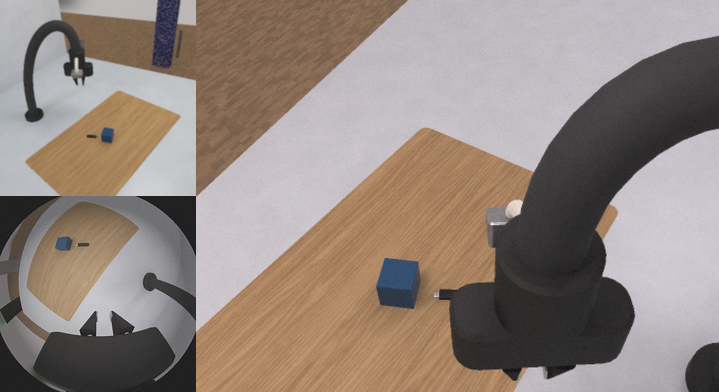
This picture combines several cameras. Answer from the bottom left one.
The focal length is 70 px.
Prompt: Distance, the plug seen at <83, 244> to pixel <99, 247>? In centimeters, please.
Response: about 6.0 centimeters

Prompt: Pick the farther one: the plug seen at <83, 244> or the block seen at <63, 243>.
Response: the plug

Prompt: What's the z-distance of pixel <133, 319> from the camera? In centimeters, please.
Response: about 32.5 centimeters

